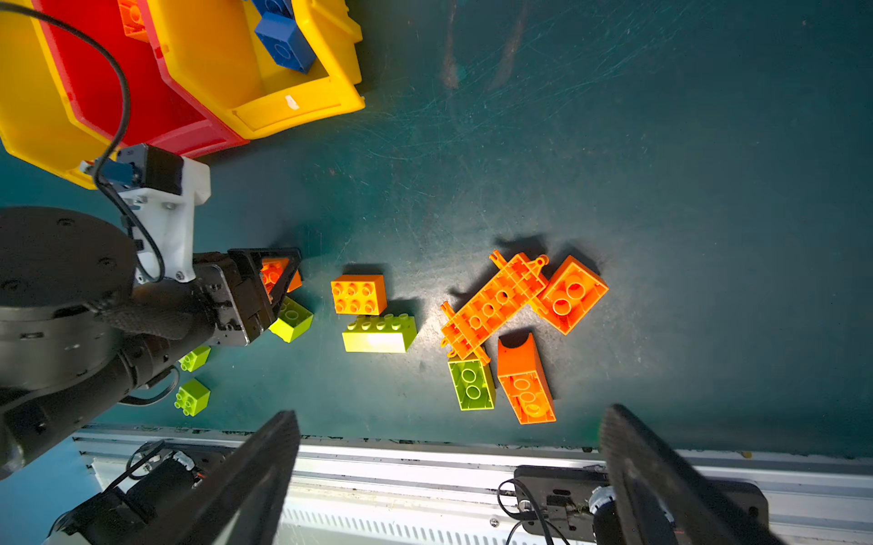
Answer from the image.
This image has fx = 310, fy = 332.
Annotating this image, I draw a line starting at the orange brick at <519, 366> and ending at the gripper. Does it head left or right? Left.
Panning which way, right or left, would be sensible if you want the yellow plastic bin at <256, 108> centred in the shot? Left.
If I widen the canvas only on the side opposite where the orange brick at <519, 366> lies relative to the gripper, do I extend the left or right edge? Left.
